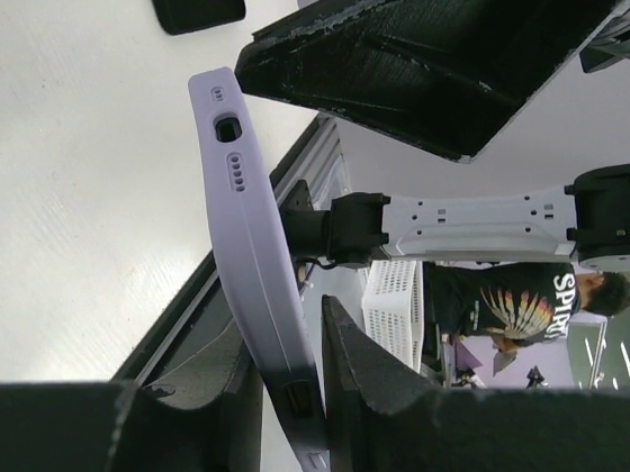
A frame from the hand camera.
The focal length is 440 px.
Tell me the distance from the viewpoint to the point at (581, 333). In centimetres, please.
Around 365.5 cm.
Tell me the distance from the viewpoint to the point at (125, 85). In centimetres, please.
Around 34.1 cm.
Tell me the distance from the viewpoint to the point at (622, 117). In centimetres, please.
Around 67.2 cm.
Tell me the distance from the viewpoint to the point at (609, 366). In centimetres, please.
Around 362.0 cm.
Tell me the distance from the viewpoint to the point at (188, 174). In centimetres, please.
Around 41.4 cm.
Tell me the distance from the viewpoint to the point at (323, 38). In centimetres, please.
Around 11.1 cm.
